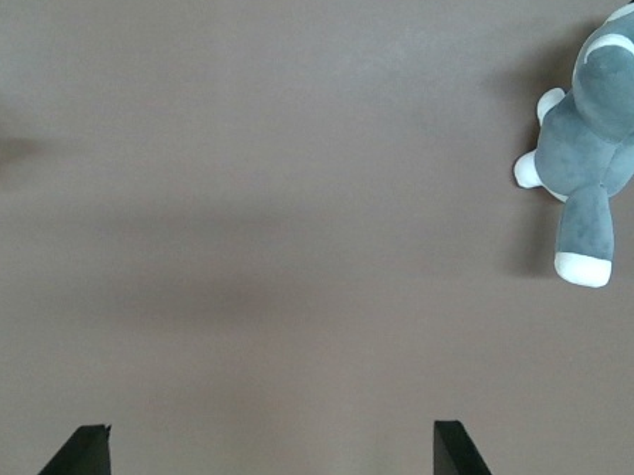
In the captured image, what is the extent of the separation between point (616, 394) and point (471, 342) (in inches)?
7.78

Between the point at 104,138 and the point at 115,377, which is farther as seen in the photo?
the point at 115,377

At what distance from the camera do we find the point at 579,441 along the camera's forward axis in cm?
70.5

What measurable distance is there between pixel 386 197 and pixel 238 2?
273mm

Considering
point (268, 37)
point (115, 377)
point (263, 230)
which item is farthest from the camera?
point (115, 377)

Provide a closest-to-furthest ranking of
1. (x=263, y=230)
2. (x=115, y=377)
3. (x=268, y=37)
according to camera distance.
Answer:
(x=268, y=37) → (x=263, y=230) → (x=115, y=377)

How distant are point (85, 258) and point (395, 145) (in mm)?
393

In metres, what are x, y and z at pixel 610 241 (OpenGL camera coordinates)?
(0.286, -0.004, -0.536)

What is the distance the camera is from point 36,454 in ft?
2.348

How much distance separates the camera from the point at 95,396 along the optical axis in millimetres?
697

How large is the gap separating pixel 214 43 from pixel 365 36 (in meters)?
0.167

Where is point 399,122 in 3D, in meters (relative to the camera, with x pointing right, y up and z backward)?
(0.093, 0.130, -0.621)

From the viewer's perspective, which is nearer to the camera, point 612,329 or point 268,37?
point 268,37

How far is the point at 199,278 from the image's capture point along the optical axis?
26.09 inches

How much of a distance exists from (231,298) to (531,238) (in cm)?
36.3

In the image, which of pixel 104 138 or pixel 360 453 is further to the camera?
pixel 360 453

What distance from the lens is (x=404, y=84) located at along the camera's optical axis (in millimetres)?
612

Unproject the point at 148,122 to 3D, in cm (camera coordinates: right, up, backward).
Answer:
(-19.4, 13.2, -62.3)

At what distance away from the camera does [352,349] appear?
681mm

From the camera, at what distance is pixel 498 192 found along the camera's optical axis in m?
0.636

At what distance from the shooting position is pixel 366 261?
656 millimetres

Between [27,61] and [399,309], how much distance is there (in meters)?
0.518

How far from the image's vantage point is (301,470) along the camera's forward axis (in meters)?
0.718
